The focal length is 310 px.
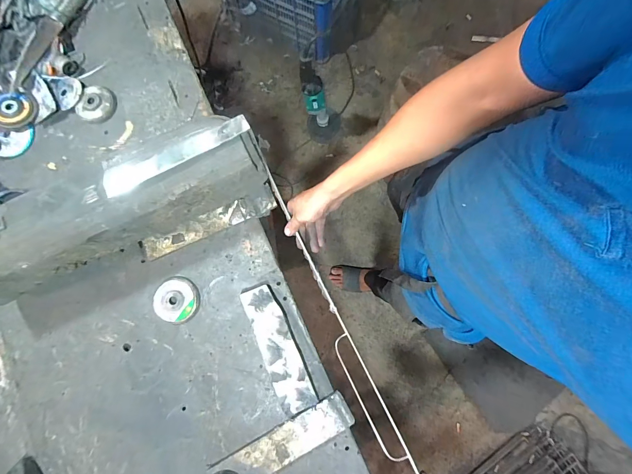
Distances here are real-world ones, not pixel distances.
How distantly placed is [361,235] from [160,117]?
1.06 metres

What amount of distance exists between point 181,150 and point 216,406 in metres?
0.45

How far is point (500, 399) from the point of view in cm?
139.1

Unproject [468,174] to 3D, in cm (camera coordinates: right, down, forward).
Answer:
(16.4, -6.7, 33.3)

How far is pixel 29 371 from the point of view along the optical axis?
57.1cm

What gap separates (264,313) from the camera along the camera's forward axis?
566 mm

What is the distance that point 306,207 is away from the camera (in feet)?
1.78

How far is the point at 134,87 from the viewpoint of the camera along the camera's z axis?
25.99 inches

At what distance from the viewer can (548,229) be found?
0.23 m

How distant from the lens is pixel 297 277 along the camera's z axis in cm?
144.3

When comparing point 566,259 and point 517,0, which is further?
point 517,0

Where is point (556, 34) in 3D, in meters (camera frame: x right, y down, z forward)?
(0.192, -0.162, 0.248)

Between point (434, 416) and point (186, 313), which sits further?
point (434, 416)

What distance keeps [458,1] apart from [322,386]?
2085 mm

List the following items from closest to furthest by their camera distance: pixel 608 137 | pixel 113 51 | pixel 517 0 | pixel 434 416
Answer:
1. pixel 608 137
2. pixel 113 51
3. pixel 434 416
4. pixel 517 0

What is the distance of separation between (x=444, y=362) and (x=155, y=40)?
1576mm

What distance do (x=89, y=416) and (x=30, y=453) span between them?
0.11 metres

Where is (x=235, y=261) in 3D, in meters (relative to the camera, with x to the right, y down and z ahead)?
(-0.158, 0.048, 0.607)

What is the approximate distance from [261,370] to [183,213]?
1.045ft

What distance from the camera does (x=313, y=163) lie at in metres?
1.59

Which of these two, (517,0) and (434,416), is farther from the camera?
(517,0)

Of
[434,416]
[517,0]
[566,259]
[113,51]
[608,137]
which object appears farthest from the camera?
[517,0]

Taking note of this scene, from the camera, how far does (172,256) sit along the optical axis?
607mm
